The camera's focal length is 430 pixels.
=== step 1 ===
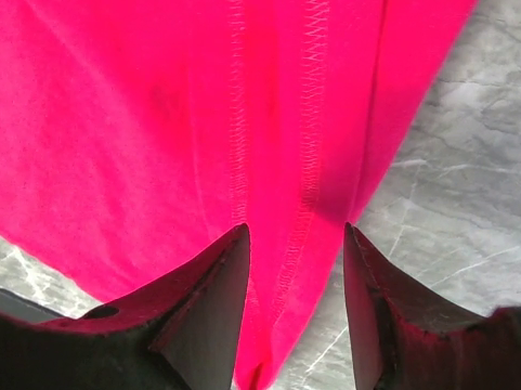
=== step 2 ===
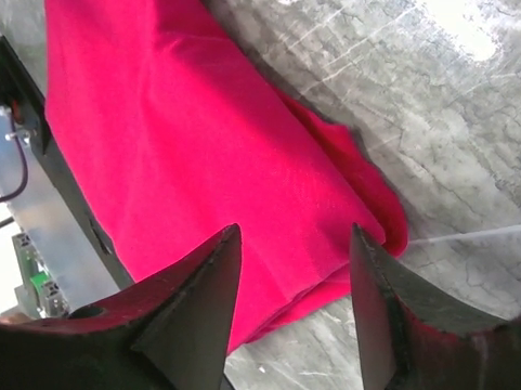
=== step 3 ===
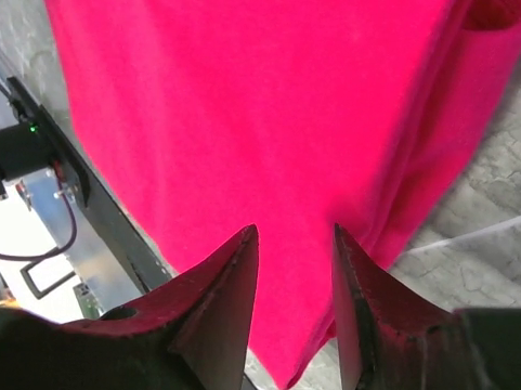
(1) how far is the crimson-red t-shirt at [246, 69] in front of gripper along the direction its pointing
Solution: 1.9 inches
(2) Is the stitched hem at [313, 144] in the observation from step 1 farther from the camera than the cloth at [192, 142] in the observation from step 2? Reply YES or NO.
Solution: NO
